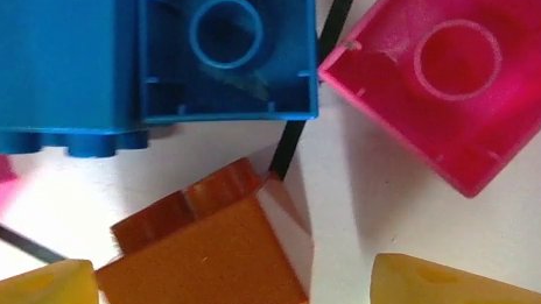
Suppose the picture is rotated 270 degrees clockwise. Is the studded pink lego at [466, 57] then in the top or bottom half?
Answer:
top
On which side should I place a label so it sits over the studded pink lego at [466, 57], left or right?
Answer:
right
